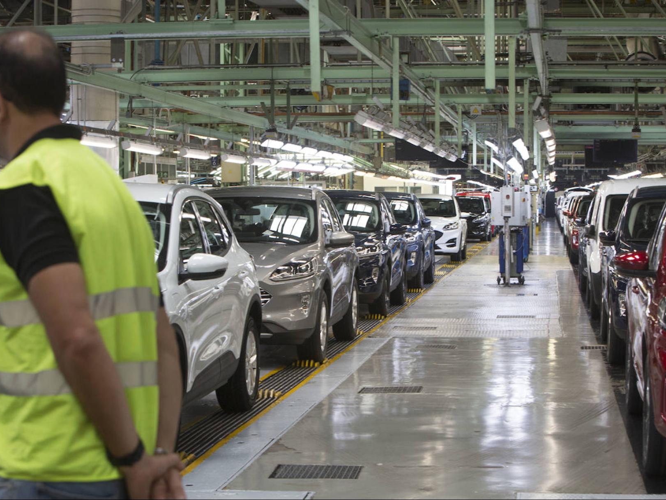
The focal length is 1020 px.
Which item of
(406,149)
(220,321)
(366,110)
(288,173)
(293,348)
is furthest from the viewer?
(288,173)

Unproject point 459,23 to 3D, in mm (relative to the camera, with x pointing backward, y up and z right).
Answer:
(-15308, 3391, 1897)

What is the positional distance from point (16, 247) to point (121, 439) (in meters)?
0.41

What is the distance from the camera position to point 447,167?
1513 inches

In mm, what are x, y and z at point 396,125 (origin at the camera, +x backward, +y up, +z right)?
(-20528, 2507, 1280)

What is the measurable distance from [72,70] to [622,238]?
9.40 metres

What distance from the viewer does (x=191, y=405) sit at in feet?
26.5

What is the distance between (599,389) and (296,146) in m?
18.1

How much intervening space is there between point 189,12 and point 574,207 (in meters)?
13.5

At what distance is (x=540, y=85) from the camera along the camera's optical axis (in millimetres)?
23896

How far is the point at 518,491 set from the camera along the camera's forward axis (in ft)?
18.3

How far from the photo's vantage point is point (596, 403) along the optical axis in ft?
26.6

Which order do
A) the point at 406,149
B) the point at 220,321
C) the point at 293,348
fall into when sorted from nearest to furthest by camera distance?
the point at 220,321
the point at 293,348
the point at 406,149

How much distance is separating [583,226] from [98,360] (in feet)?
51.7

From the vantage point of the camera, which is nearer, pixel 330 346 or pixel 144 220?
pixel 144 220

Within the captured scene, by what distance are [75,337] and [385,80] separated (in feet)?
68.9

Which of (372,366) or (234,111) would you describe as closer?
(372,366)

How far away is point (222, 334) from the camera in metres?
6.85

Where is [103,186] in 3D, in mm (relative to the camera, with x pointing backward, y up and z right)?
(-2007, 124, -451)

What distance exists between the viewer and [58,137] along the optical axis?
6.73ft

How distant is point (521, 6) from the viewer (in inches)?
1079

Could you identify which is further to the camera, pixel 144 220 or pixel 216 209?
pixel 216 209

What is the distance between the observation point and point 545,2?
594 inches
